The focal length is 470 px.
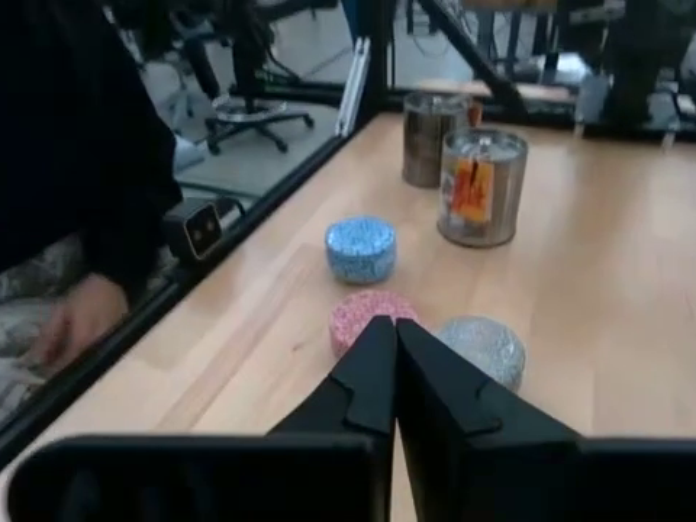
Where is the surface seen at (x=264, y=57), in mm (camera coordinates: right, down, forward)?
(-149, -364, 838)

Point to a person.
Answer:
(23, 190)

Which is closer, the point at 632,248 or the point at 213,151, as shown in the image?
the point at 632,248

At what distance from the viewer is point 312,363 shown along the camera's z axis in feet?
1.128

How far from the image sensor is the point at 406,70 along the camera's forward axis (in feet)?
2.470

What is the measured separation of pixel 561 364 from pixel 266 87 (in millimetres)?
725

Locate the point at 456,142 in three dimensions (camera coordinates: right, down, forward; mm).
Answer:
(98, -108, 426)

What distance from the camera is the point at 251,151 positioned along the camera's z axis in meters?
2.910

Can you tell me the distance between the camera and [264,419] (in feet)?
1.008

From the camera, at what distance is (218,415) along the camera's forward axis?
1.023 ft

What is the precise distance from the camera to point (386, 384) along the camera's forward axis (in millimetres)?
73

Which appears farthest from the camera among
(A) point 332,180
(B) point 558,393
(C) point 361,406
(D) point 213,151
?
(D) point 213,151

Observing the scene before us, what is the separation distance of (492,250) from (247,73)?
0.622 meters

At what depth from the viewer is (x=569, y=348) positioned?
0.339 meters

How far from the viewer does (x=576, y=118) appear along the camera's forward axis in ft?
2.081

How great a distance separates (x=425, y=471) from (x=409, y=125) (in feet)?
1.571

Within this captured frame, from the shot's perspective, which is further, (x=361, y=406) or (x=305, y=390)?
(x=305, y=390)

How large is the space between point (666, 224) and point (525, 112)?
0.924 feet
